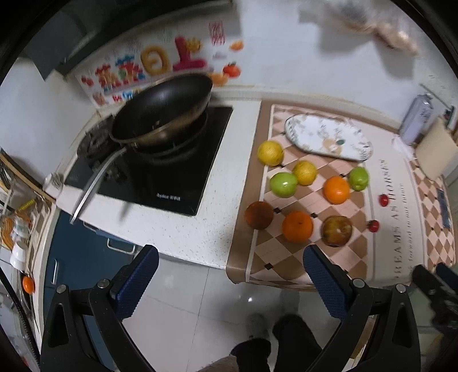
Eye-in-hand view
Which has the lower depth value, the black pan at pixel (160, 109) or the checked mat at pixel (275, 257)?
The checked mat.
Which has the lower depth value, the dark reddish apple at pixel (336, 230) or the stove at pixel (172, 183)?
The dark reddish apple.
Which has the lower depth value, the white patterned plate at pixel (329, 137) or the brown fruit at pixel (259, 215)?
The brown fruit.
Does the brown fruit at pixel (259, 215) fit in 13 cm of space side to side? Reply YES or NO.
YES.
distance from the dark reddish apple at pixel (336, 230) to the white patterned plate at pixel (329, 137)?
Around 29.9 cm.
